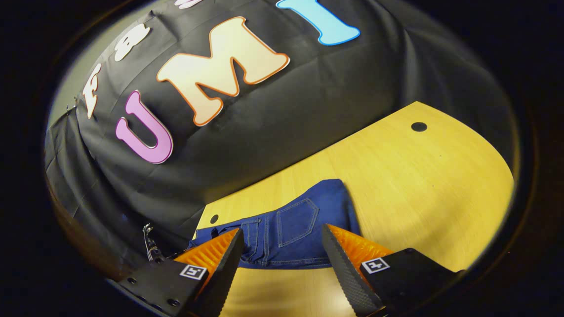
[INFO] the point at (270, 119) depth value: 19 inches
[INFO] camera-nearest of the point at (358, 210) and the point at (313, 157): the point at (358, 210)
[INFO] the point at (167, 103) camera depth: 15 inches
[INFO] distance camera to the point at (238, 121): 18 inches
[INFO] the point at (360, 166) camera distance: 16 inches
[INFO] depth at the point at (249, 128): 19 inches
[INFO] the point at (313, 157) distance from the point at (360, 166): 8 inches
